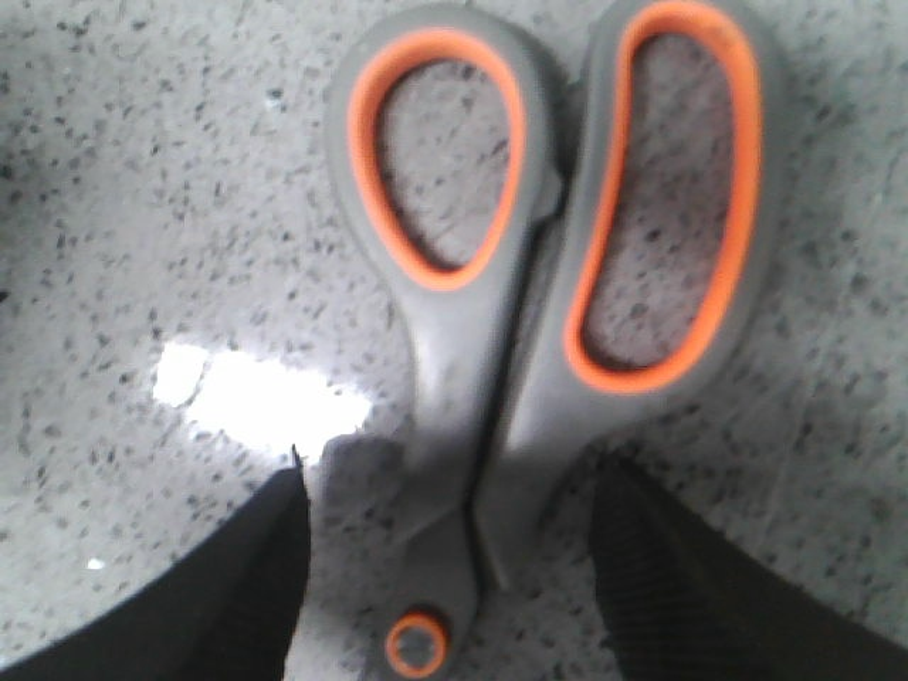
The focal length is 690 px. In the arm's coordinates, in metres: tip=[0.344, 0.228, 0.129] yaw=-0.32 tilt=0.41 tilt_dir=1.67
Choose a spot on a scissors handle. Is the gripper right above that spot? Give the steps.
Scissors handle: pixel (569, 400)
Spot straight below the gripper: (467, 508)
Offset right in the picture: about 0.018 m
Offset up in the picture: about 0.019 m
Picture right, in the arm's axes = (cos(yaw), sin(yaw)) = (cos(-0.32), sin(-0.32)) = (0.949, -0.315)
Picture up, in the arm's axes = (-sin(yaw), cos(yaw)) = (0.315, 0.949)
Move = offset right * picture right + offset up * picture up = 0.018 * (0.949, -0.315) + 0.019 * (0.315, 0.949) = (0.023, 0.012) m
New position = tip + move = (0.344, 0.228) + (0.023, 0.012) = (0.367, 0.240) m
Length of the move = sqrt(0.023^2 + 0.012^2) = 0.026 m
Lined up (within 0.02 m)? 0.026 >= 0.02, so no
